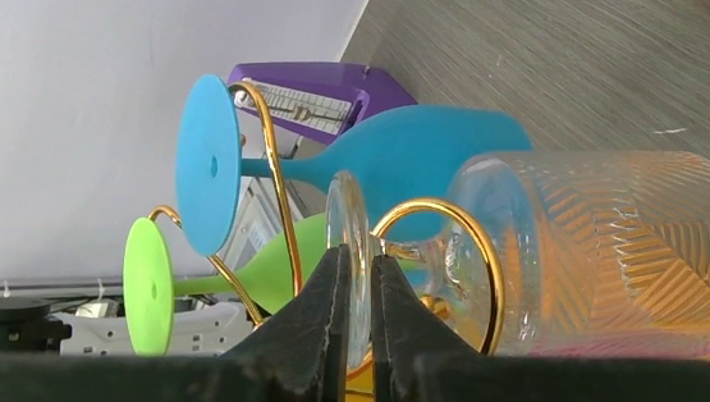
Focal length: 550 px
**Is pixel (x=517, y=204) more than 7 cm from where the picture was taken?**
Yep.

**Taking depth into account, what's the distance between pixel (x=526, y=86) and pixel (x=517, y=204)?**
39.6 cm.

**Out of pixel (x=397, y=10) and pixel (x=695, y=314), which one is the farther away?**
Pixel (x=397, y=10).

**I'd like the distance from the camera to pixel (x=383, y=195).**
24.8 cm.

